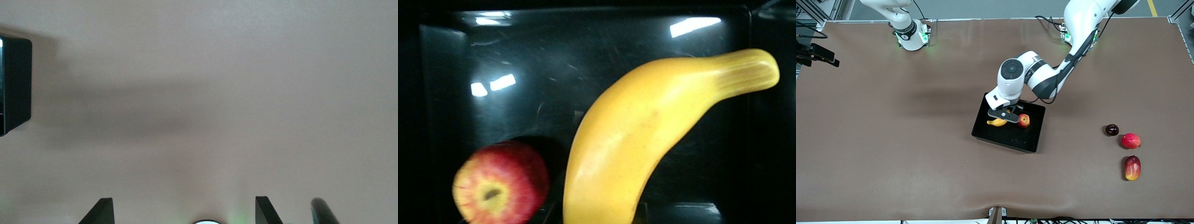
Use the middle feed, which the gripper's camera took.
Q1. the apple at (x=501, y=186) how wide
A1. Roughly 7.4cm.

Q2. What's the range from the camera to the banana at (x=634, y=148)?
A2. Looks like 12.8cm.

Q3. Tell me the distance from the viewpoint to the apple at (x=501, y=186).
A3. 24.0cm.

